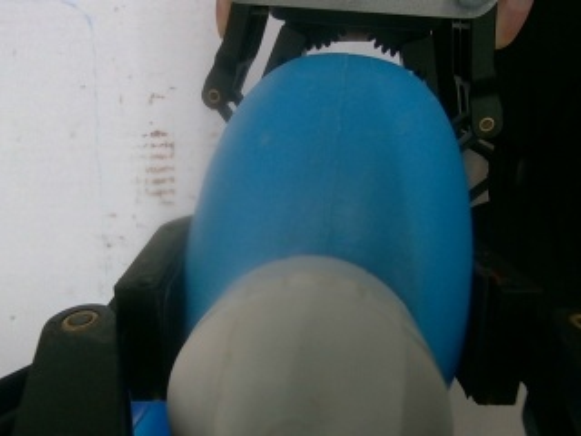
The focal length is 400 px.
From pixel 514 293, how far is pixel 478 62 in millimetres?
124

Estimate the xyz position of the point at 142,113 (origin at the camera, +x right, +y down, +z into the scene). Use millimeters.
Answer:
(-141, -99, 367)

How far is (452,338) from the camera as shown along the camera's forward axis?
0.078 meters

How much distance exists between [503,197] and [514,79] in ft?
0.476

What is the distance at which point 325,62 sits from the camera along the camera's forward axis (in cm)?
8.7

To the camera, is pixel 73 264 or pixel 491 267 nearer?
pixel 491 267

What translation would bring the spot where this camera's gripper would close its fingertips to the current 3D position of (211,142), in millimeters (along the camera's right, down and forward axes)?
(-78, -79, 256)

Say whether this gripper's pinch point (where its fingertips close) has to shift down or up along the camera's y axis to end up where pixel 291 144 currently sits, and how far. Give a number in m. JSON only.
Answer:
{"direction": "up", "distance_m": 0.022}

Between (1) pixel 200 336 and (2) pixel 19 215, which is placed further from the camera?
(2) pixel 19 215

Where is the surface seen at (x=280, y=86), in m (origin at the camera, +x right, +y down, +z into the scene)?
(-0.002, -0.029, 0.086)

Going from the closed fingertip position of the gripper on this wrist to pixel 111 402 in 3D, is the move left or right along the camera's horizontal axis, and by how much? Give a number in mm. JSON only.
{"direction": "left", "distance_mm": 27}

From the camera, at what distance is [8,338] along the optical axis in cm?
41.6

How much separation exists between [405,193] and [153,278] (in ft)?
0.165

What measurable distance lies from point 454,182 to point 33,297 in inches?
17.97

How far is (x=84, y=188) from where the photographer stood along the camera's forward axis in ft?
1.253

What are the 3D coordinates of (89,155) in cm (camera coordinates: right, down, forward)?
(-19.7, -6.2, 37.6)

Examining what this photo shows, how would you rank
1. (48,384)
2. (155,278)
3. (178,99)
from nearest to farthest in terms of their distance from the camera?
(48,384), (155,278), (178,99)

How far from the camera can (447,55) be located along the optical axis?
0.177m

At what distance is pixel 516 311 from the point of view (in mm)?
76

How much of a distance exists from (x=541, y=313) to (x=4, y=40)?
0.466 meters

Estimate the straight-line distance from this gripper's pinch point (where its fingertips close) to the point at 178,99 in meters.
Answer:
0.298

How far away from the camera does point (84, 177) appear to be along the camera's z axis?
1.247ft

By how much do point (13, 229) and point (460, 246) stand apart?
0.448m

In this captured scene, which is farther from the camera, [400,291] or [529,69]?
[529,69]

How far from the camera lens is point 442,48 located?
178 millimetres

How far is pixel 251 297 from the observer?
0.197 feet

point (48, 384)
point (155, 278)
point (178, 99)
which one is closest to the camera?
point (48, 384)
